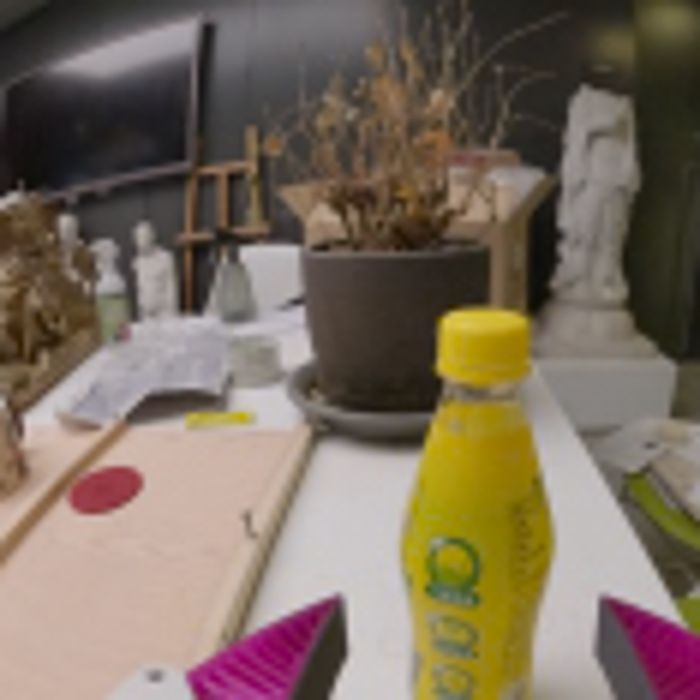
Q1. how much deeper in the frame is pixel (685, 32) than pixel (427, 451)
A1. 2114 millimeters.

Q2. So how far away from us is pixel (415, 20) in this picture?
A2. 2341 millimeters.

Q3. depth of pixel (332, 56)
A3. 2431 millimeters.

